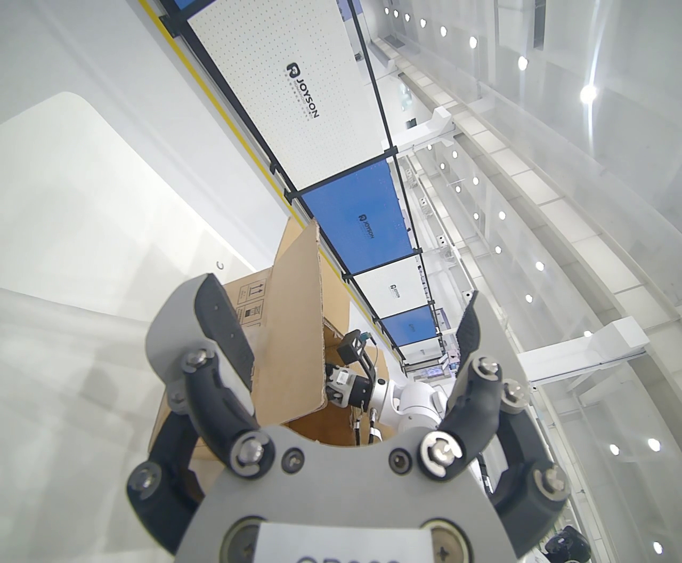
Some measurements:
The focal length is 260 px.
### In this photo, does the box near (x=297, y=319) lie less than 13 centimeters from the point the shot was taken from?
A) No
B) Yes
A

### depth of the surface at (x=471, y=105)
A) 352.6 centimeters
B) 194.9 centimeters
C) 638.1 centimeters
C

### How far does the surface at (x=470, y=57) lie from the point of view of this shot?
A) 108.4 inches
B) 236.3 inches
B

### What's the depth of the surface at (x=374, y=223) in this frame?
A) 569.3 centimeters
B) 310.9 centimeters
B

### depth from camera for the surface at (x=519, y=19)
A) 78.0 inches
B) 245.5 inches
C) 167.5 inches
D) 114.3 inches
C

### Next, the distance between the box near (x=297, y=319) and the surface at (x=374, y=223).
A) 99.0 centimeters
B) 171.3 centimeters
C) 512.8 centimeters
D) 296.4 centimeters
D

